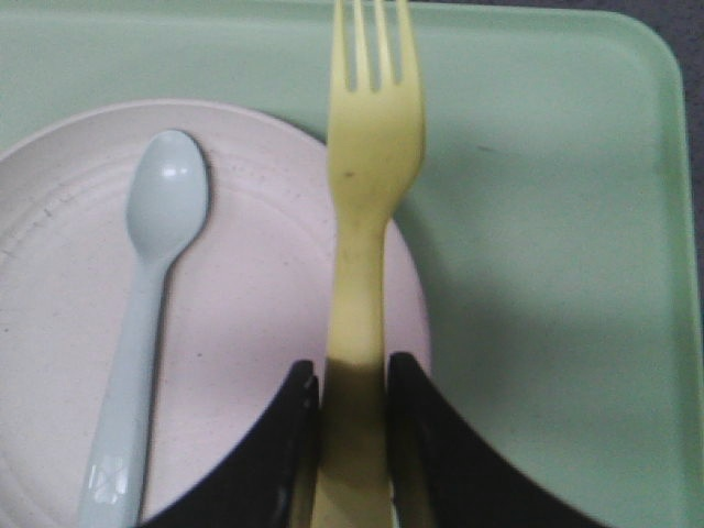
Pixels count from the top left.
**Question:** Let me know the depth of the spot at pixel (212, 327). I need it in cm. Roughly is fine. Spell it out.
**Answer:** Twenty-two centimetres

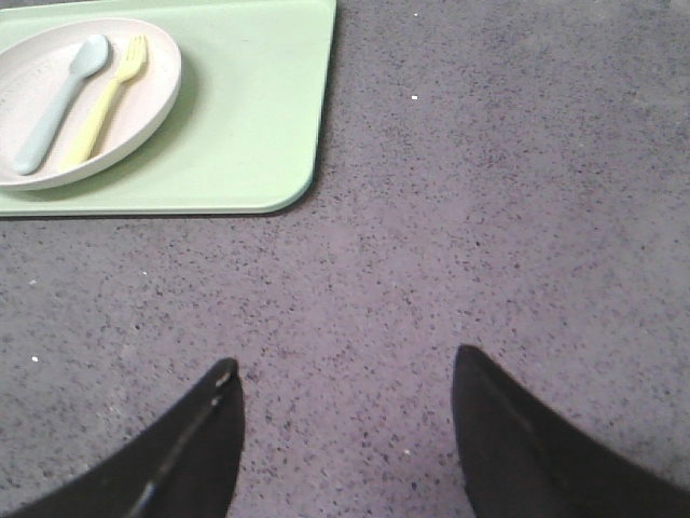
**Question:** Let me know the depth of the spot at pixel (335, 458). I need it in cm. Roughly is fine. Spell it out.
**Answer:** Twenty-seven centimetres

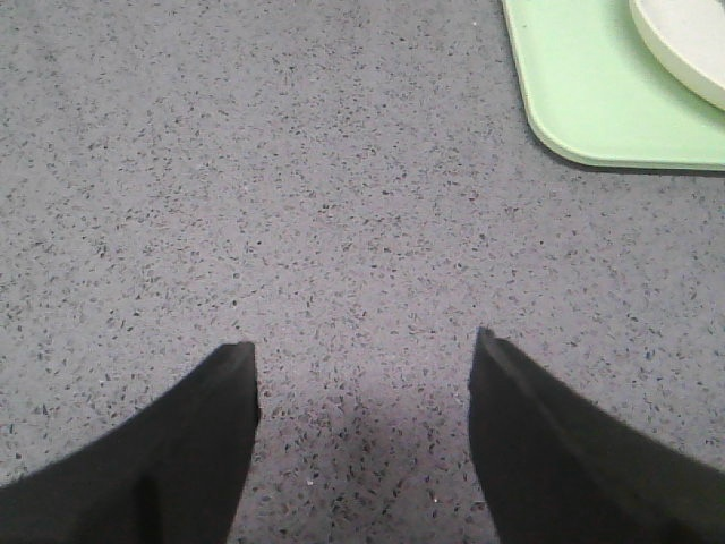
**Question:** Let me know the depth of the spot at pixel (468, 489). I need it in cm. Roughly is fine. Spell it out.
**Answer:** Twenty-one centimetres

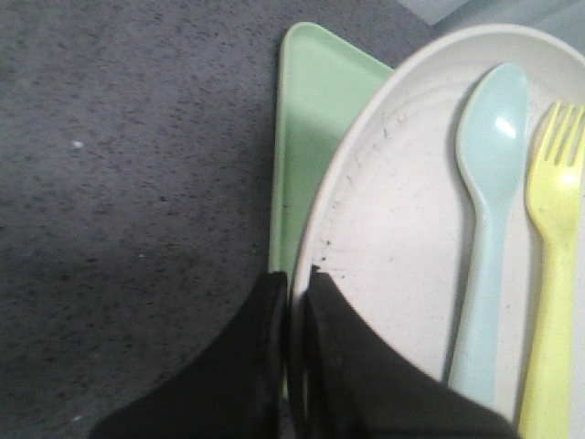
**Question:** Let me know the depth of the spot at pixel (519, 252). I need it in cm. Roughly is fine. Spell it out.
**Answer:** Eighteen centimetres

